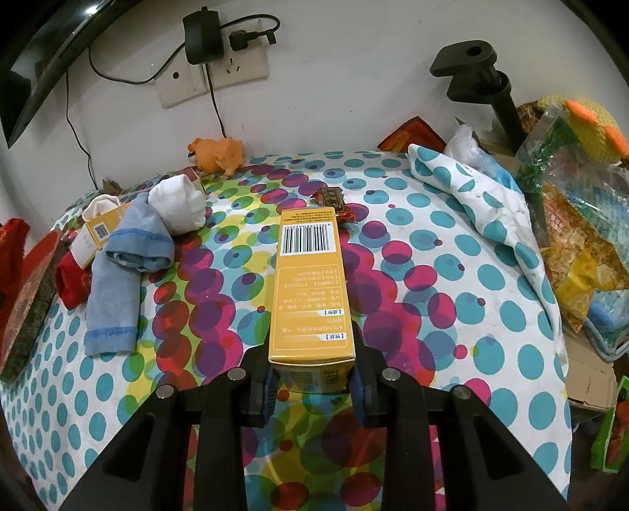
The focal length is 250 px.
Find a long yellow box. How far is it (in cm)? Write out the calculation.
Location: (308, 282)
Opposite edges: (273, 300), (348, 300)
Apparent size = 348 − 273 = 75 px
Real size ≈ 2.9 cm
Distance from the camera = focal length × real size ÷ apparent size = 250 × 2.9 ÷ 75 = 9.7 cm
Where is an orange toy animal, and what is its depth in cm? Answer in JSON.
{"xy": [216, 153], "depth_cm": 27.0}
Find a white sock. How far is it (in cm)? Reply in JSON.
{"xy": [178, 204], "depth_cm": 18.6}
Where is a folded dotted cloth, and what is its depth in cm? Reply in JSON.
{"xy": [484, 212], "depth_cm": 16.4}
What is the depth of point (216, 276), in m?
0.180
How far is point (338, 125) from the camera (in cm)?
27.8
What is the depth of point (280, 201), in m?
0.236
